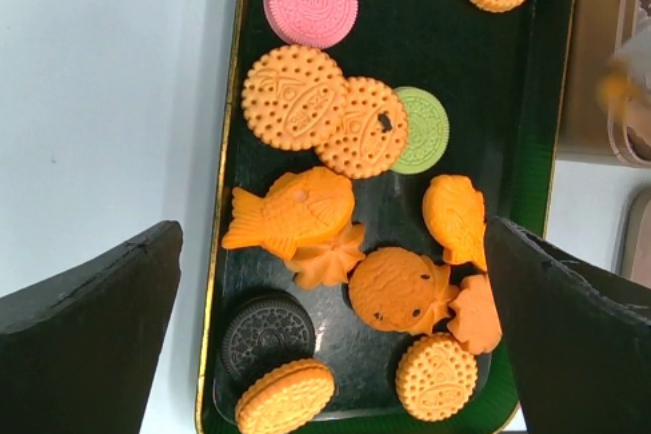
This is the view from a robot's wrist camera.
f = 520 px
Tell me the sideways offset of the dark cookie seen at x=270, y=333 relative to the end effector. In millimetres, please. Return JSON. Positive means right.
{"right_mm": -30}
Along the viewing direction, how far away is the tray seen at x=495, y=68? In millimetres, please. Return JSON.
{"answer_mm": 294}
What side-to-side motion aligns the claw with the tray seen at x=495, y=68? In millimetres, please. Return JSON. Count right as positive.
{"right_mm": 91}
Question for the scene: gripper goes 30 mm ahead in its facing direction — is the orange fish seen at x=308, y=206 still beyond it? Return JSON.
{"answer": true}
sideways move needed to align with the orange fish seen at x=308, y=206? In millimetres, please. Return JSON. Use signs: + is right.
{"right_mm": -11}
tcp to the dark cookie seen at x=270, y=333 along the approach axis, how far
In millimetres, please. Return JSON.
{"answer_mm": 15}
